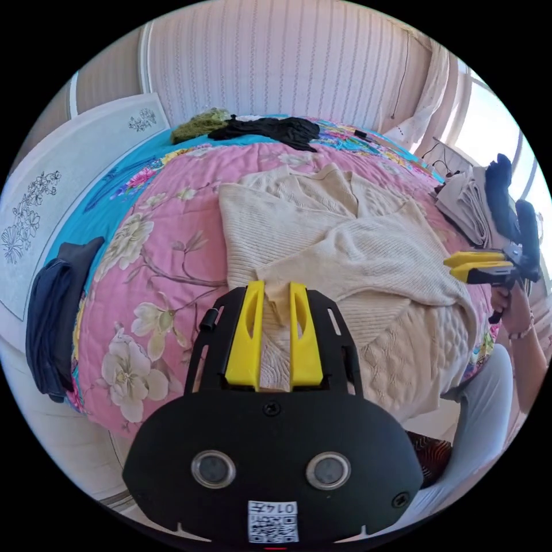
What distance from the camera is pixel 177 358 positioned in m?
0.175

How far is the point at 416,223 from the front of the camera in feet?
1.160

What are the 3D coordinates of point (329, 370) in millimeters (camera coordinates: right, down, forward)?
(22, 40, 63)

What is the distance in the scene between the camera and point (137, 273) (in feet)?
0.753

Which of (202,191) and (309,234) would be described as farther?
(202,191)

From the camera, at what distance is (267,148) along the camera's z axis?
0.549 m

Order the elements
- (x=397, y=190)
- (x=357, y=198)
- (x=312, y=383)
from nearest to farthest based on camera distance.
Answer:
1. (x=312, y=383)
2. (x=357, y=198)
3. (x=397, y=190)

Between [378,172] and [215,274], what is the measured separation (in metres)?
0.742

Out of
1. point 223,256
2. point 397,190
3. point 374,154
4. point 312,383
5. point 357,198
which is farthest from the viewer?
point 374,154

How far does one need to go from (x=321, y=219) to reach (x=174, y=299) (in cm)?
29.8

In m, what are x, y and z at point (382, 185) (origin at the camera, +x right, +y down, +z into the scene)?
(0.387, -0.357, 0.464)

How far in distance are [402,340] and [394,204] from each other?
0.426m

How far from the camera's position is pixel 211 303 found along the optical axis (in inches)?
8.51

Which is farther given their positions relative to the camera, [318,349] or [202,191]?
[202,191]

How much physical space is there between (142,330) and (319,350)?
10.01 inches

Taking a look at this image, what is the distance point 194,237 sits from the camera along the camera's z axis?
0.922ft

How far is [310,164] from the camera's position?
0.475 metres

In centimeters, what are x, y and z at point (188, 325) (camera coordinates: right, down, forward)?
(-12.4, 6.0, 19.8)

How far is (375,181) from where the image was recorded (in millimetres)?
466

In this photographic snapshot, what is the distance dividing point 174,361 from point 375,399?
28.1cm

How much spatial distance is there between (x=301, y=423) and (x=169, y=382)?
213 mm

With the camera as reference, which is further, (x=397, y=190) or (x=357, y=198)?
(x=397, y=190)

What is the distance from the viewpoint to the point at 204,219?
0.312m
